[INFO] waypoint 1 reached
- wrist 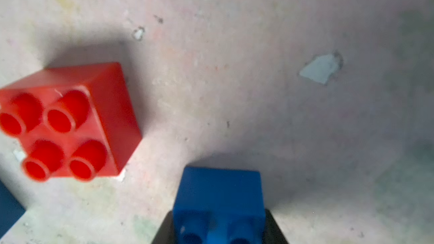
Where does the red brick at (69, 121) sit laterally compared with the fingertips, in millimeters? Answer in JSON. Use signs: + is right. {"right_mm": -45}
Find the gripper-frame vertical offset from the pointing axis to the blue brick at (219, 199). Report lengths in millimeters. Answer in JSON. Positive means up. {"up_mm": 19}
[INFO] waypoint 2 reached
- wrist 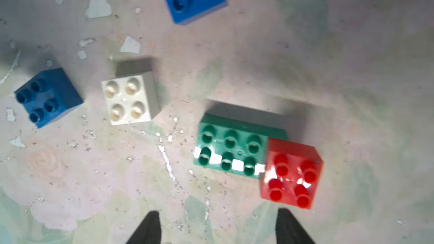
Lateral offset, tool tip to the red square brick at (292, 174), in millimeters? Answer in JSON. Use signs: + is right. {"right_mm": 47}
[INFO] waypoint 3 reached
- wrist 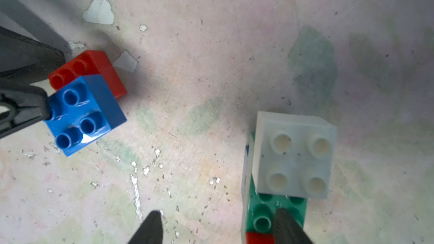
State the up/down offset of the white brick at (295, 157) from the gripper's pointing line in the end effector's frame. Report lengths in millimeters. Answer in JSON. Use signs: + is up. {"up_mm": 20}
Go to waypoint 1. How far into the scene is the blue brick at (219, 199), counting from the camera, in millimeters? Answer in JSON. {"estimate_mm": 81}
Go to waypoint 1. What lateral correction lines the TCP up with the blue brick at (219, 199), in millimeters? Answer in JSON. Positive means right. {"right_mm": 2}
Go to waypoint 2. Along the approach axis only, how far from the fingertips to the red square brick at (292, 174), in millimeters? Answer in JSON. {"estimate_mm": 39}
